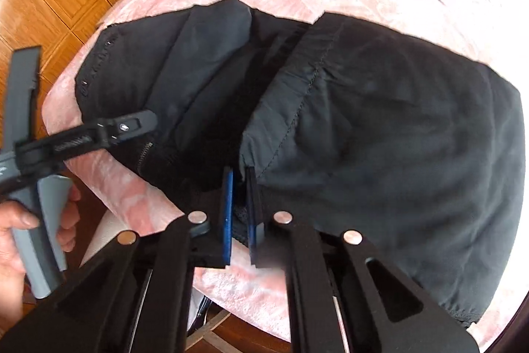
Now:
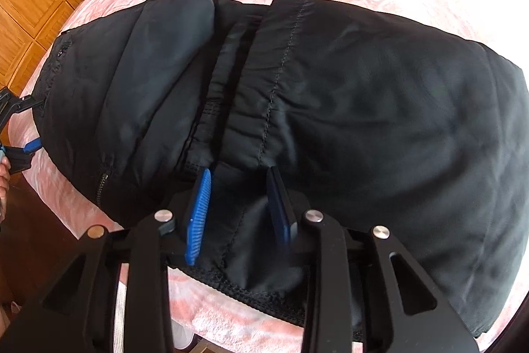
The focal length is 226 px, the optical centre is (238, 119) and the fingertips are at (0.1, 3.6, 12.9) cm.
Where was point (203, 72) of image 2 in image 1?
[240, 68]
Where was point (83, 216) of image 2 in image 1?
[118, 182]
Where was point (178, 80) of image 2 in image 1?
[218, 72]
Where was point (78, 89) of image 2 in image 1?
[126, 74]
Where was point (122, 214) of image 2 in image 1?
[160, 177]
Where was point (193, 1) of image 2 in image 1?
[235, 11]
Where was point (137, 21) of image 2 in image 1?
[185, 23]
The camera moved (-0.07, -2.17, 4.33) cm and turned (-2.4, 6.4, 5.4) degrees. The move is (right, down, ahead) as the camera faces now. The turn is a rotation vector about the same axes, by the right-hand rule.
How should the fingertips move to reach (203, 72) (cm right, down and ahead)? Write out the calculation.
Match in image 1: (240, 68)
Lens distortion: small
Corrected for the turn = (240, 68) rotated by (2.4, -6.4, -5.4) degrees = (209, 59)
Disparity in y = 59 − 72 = -13 px
Pixels from centre = 59 − 119 = -60 px
Depth = (focal length × move down − pixels from centre × move ahead) ÷ disparity = (226 × (-2.17) − (-60) × 4.33) ÷ (-13) = (-490.42 − (-259.8)) ÷ (-13) = -230.62 ÷ (-13) = 17.7 cm
Right of the camera = (x − centre x) × depth ÷ focal length = (203 − 238) × 17.7 ÷ 226 = -2.7 cm
Down from the camera = (y − centre y) × depth ÷ focal length = (72 − 119) × 17.7 ÷ 226 = -3.7 cm
Offset = (right, down, depth) − fingertips = (-2.7, -3.7, 17.7) − (0.1, 3.6, 12.9) = (-2.8, -7.3, 4.8) cm
Between the fingers? no
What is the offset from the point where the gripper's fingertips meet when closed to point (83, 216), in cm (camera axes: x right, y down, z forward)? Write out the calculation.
Match in image 1: (118, 182)
Lens distortion: too large to triangulate
Estimated depth ≈ 17.9 cm
Right of the camera ≈ -16.3 cm
Down from the camera ≈ 10.2 cm
Offset = (right, down, depth) − fingertips = (-16.3, 10.2, 17.9) − (0.1, 3.6, 12.9) = (-16.4, 6.6, 5.0) cm
Between the fingers? no
